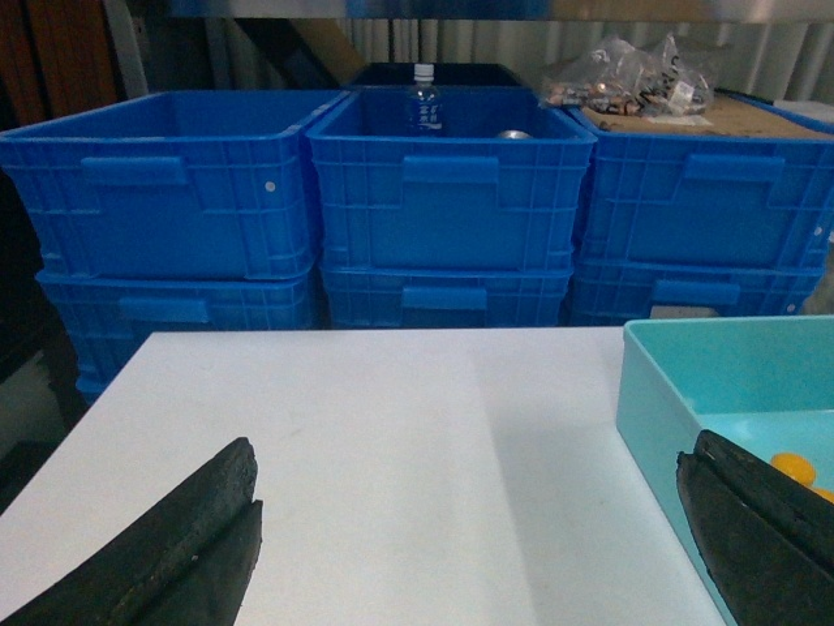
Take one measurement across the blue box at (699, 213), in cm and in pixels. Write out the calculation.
True span ≈ 15.5 cm
Edges: (696, 265), (704, 137)
Span in the image = √((704 − 696)² + (265 − 137)²) = 128 px
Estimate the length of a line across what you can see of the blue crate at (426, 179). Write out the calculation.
True span ≈ 28.6 cm
Edges: (319, 179), (581, 179)
Span in the image = 581 − 319 = 262 px
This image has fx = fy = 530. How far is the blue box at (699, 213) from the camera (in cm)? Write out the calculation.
Depth = focal length × true span / span in the image = 530 × 15.5 / 128 = 64.2 cm
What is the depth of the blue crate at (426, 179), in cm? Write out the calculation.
Depth = focal length × true span / span in the image = 530 × 28.6 / 262 = 57.9 cm
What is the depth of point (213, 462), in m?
0.091
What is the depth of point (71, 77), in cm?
81.0
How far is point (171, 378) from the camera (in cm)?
52.9
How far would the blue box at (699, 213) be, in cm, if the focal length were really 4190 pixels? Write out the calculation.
Depth = focal length × true span / span in the image = 4190 × 15.5 / 128 = 507.4 cm
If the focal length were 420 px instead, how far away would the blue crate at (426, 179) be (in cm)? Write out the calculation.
Depth = focal length × true span / span in the image = 420 × 28.6 / 262 = 45.8 cm
